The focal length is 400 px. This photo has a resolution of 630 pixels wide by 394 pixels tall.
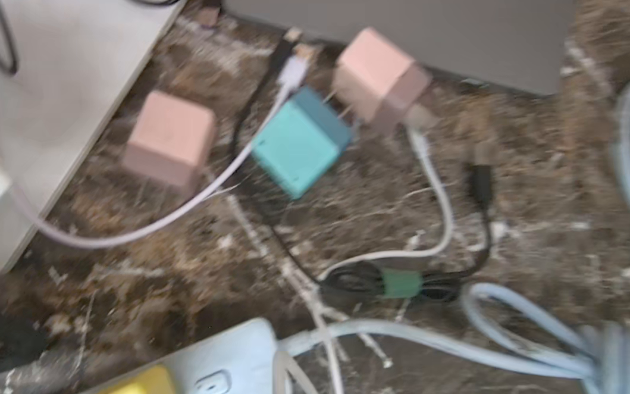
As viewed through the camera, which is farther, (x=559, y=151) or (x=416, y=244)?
(x=559, y=151)

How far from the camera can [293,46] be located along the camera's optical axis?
263 millimetres

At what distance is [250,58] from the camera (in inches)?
10.28

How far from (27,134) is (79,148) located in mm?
32

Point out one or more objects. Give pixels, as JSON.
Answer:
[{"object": "thin white cable", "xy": [276, 384]}]

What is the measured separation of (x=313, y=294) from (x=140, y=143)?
0.420 feet

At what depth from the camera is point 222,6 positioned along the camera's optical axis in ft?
0.856

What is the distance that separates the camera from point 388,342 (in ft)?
0.782

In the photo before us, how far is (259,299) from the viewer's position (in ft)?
0.766

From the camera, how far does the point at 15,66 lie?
22.5 cm

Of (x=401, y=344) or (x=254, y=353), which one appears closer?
(x=254, y=353)

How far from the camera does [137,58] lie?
9.39 inches

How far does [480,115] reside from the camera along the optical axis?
0.272 metres

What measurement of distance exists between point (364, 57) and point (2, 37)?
0.717 feet

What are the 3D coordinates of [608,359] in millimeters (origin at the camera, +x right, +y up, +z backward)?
(138, -73, -205)

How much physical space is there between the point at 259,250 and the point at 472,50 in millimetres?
174

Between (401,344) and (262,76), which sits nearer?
(401,344)

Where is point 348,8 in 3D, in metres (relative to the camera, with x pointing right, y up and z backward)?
(0.019, 0.108, -0.261)
